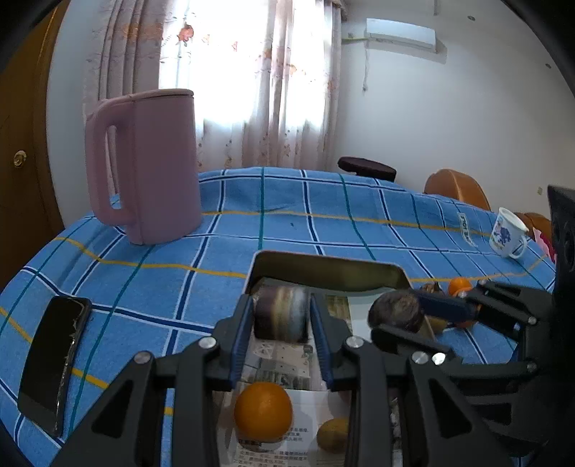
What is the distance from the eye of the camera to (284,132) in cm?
151.7

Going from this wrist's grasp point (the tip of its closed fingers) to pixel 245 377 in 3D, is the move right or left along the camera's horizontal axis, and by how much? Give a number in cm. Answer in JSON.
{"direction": "left", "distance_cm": 2.6}

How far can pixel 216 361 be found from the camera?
0.237 feet

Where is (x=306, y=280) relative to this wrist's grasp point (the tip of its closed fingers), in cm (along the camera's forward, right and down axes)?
(9.2, 2.6, 0.1)

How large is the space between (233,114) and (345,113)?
5.573ft

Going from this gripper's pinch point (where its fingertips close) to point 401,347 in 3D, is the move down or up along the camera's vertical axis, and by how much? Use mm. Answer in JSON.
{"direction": "down", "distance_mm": 22}

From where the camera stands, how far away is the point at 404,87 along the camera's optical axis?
166.1cm

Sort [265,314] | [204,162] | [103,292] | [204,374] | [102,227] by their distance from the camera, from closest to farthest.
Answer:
[204,374]
[265,314]
[103,292]
[102,227]
[204,162]

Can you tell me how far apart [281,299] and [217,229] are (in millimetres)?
237

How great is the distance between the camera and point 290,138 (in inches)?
63.66

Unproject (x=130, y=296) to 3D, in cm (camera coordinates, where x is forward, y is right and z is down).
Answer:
(18.9, -15.9, 5.4)

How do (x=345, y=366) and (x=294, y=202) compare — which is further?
(x=294, y=202)

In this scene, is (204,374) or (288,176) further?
(288,176)

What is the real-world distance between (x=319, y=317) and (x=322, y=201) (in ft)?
1.038

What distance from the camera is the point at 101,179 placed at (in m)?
0.179

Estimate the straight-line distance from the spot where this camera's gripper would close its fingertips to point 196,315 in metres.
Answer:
0.098

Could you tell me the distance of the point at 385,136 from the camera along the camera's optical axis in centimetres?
205.8

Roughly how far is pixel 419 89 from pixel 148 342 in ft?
9.208

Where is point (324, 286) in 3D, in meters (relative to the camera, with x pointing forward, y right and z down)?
(0.224, 0.046, 0.043)

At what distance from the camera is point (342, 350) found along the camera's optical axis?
76 millimetres

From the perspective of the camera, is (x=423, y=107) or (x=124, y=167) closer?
(x=124, y=167)

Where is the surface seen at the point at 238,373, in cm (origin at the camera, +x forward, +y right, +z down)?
(7.3, -1.6, 4.9)

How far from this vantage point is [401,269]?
0.192 meters

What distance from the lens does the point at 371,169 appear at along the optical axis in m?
1.854

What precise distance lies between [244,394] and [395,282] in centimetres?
17.6

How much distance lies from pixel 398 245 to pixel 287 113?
5.006 ft

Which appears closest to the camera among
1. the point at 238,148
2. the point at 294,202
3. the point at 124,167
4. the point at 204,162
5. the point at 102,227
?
the point at 124,167
